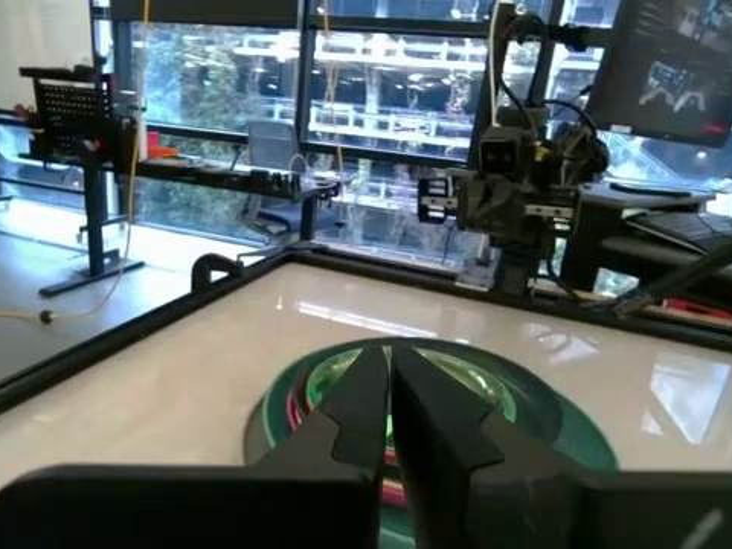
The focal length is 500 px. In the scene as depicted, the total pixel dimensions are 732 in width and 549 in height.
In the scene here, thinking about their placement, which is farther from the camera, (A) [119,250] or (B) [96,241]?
(A) [119,250]

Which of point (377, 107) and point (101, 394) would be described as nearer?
point (101, 394)

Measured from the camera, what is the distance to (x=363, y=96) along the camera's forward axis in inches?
128.52

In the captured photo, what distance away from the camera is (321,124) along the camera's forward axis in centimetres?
336.7

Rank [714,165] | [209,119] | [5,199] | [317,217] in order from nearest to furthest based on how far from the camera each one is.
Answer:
[317,217] → [714,165] → [209,119] → [5,199]

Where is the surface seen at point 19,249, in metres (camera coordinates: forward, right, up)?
(3.150, -2.319, 0.169)

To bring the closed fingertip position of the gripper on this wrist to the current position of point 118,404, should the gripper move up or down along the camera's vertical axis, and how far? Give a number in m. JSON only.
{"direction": "down", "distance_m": 0.089}

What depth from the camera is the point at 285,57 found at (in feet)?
10.71

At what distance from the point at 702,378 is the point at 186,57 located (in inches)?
142.85

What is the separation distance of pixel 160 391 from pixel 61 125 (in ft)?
7.45

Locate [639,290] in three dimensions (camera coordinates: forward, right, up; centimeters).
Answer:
(70.5, 38.0, -2.3)

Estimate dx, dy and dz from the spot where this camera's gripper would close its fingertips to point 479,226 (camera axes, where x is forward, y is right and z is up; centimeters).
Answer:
(46.1, 12.5, 7.5)

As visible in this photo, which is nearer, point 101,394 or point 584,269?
point 101,394

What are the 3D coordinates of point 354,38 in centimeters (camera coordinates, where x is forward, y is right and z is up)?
(317.7, -7.7, 151.5)

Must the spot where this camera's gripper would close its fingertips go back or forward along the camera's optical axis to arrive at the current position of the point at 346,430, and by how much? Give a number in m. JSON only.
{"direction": "back", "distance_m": 0.043}

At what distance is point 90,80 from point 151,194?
160.3cm

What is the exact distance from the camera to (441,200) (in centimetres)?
61.5

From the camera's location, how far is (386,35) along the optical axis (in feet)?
10.29

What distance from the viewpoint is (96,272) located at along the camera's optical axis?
112.88 inches

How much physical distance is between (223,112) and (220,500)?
3730mm

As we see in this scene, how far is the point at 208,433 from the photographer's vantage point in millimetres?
380

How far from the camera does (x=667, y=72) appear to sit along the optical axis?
0.98 m

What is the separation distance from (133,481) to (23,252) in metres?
3.79

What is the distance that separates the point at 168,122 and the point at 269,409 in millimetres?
3665

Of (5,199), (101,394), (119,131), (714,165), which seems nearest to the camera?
(101,394)

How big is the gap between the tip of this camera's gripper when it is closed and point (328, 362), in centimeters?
31.3

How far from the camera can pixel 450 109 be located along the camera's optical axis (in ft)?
10.42
